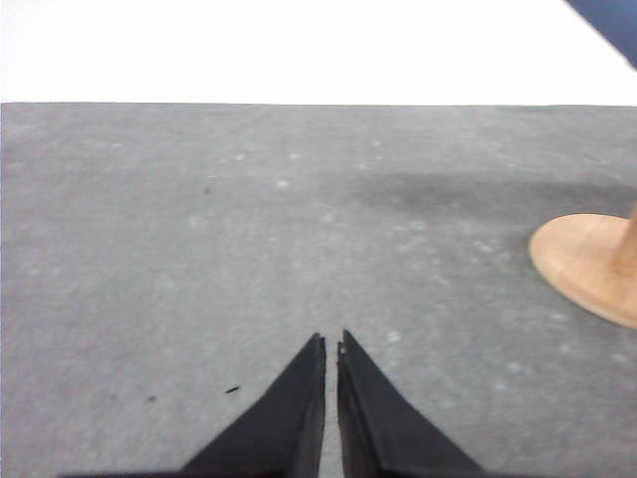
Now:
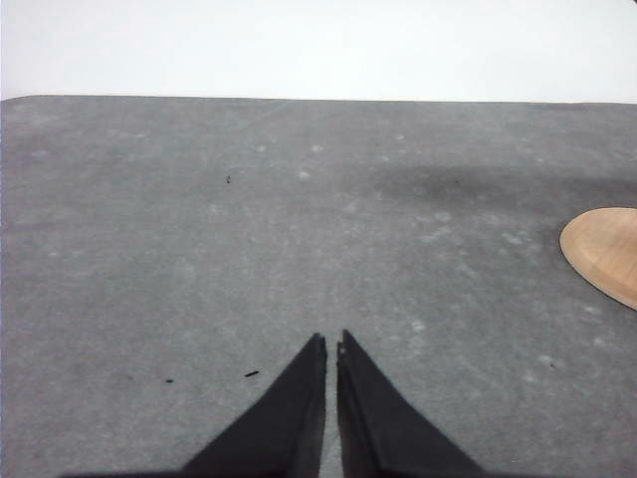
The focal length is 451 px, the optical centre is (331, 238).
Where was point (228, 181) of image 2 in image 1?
[207, 192]
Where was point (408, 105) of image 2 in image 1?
[385, 110]
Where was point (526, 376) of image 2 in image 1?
[495, 385]
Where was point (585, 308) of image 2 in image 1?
[552, 315]
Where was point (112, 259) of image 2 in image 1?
[92, 276]
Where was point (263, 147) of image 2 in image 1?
[241, 156]
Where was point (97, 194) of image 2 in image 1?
[74, 208]
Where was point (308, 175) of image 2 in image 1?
[286, 185]
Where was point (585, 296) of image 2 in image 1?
[552, 303]
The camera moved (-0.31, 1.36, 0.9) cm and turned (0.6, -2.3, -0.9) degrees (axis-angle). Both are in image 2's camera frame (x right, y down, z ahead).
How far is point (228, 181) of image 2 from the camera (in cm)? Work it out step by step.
In image 1: (207, 192)
Lens distortion: small
Corrected for the turn = (207, 192) rotated by (-0.6, 2.3, 0.9) degrees = (227, 195)
Disparity in y = 195 - 181 = 14 px
Pixels from centre = 195 - 238 = -43 px
Depth = (focal length * move down - pixels from centre * move ahead) / disparity = (451 * 1.36 - (-43) * 0.9) / 14 = (613.36 - (-38.7)) / 14 = 652.06 / 14 = 46.6 cm
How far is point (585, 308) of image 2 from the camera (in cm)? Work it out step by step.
In image 1: (552, 315)
Lens distortion: small
Corrected for the turn = (552, 315) rotated by (-0.6, 2.3, 0.9) degrees = (574, 325)
Disparity in y = 325 - 308 = 17 px
Pixels from centre = 325 - 238 = 87 px
Depth = (focal length * move down - pixels from centre * move ahead) / disparity = (451 * 1.36 - 87 * 0.9) / 17 = (613.36 - 78.3) / 17 = 535.06 / 17 = 31.5 cm
